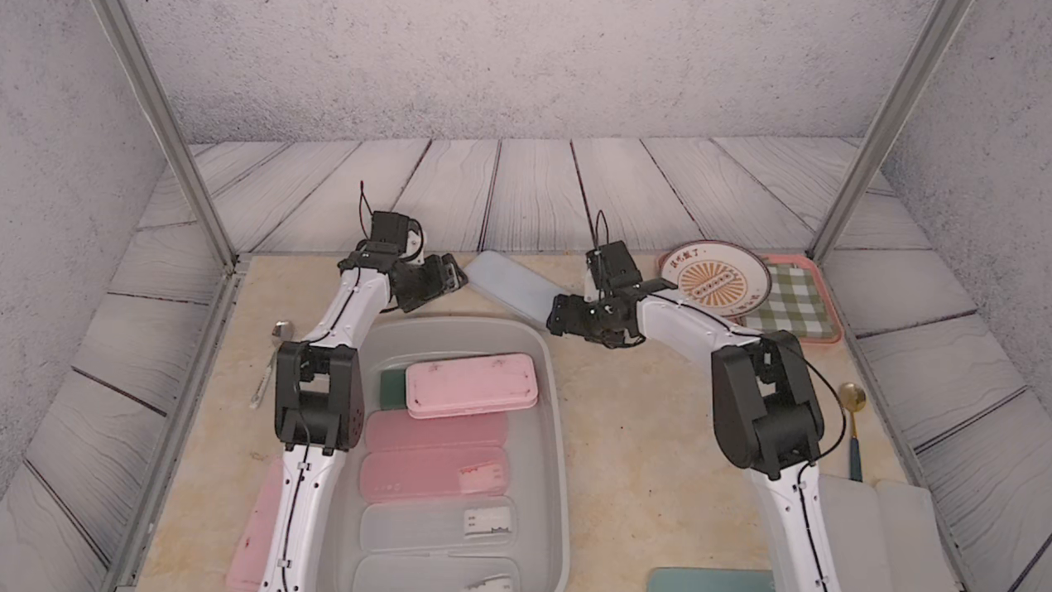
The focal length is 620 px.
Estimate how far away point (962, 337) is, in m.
0.910
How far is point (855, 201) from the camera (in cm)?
113.7
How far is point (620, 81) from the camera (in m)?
0.999
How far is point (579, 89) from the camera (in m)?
1.011
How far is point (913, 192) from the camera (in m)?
1.004
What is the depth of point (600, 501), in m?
0.912
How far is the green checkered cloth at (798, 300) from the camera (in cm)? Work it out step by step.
Opposite edges: (767, 300), (828, 300)
Real size ≈ 10.8 cm
Apparent size = 828 − 767 = 61 px
Depth = focal length × real size ÷ apparent size = 620 × 10.8 ÷ 61 = 109.8 cm
